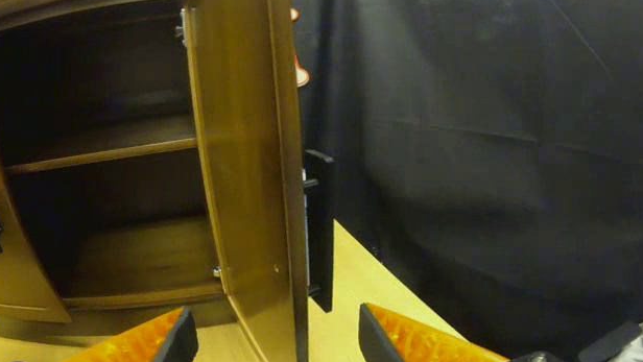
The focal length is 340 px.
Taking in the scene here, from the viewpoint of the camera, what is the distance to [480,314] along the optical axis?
0.77 m

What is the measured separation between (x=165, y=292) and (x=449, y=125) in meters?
0.76

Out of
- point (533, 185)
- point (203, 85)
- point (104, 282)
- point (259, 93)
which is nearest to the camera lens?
point (259, 93)

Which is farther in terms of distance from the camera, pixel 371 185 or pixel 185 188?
pixel 371 185

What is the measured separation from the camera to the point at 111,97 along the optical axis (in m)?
0.56

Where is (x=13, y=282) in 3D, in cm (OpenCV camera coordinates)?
(-42.1, 17.5, 29.5)

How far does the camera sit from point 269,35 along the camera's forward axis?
4.97 inches

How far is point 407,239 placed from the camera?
38.16 inches

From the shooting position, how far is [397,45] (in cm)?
88.1

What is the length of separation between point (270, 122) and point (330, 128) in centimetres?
95.1

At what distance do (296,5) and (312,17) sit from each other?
6.9cm

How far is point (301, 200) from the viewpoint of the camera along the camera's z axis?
0.506 ft

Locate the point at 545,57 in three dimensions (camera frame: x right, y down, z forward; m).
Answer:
(0.502, -0.286, 0.559)

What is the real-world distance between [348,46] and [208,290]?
92.2cm

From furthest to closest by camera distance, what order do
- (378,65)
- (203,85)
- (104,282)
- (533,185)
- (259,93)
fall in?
(378,65)
(533,185)
(104,282)
(203,85)
(259,93)

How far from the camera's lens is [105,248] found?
1.816 ft

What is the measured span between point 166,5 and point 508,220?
0.84 m

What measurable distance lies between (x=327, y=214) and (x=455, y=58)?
0.73 metres

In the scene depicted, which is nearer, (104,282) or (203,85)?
(203,85)

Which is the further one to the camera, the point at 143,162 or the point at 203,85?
the point at 143,162

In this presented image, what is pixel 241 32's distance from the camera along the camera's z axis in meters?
0.16

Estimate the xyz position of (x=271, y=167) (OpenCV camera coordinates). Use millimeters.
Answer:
(-24, -7, 160)

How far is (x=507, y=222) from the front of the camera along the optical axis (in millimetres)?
704
